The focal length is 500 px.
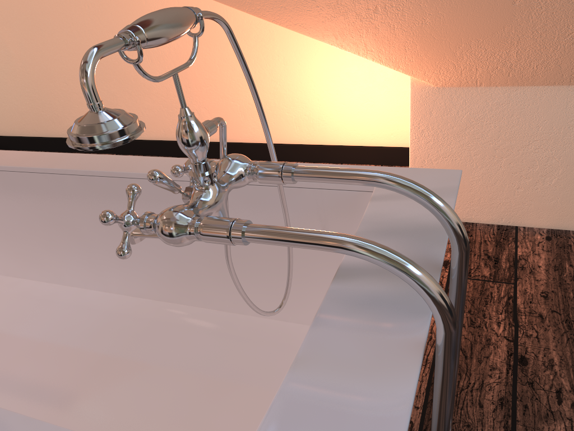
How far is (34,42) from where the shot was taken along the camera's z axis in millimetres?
2916

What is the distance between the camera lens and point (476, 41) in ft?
4.87

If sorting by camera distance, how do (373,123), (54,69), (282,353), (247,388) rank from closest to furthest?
(247,388) < (282,353) < (373,123) < (54,69)

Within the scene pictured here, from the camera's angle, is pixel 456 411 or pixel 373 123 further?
pixel 373 123

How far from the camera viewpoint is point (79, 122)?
44cm

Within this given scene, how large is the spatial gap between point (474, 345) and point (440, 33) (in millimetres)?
929

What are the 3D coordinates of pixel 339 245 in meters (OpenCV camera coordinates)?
(0.05, 0.01, 0.50)

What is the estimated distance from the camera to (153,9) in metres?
2.54

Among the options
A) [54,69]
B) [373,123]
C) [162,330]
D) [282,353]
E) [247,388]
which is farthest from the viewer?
[54,69]

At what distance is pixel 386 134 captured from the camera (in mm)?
2485

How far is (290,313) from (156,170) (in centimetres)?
68

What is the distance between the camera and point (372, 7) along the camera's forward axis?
4.72ft

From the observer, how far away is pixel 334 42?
5.31 feet

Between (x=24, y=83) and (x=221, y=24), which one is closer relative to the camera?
(x=221, y=24)

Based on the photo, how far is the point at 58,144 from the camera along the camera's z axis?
3317mm

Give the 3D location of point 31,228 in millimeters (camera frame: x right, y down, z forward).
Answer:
(-712, -19, 1382)

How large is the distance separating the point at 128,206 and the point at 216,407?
0.56m

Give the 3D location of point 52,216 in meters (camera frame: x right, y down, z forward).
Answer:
(-0.62, -0.05, 1.32)

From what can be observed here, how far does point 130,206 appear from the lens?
0.61 m

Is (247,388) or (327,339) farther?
(247,388)

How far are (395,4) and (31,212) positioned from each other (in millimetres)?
1163

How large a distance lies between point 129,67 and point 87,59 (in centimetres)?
259

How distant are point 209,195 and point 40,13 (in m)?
2.79
